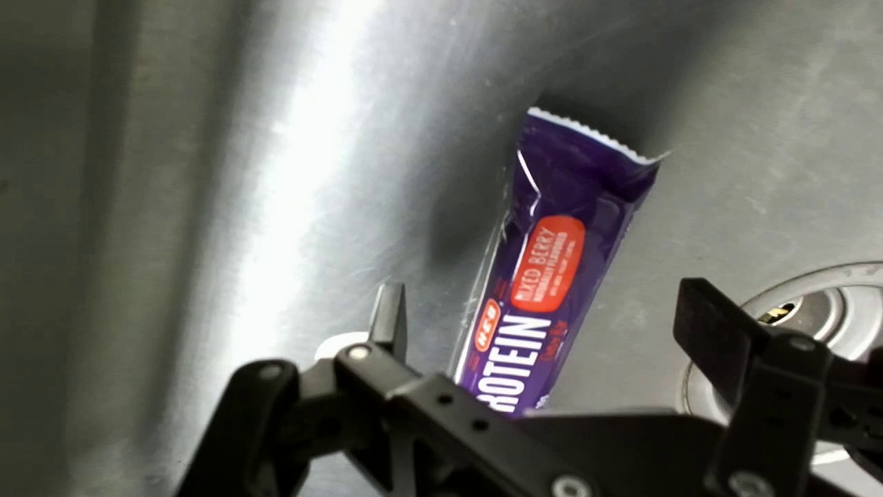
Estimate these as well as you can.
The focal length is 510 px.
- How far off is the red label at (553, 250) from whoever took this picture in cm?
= 15.6
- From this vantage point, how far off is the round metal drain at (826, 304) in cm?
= 20.7
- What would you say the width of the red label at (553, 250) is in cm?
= 1.8
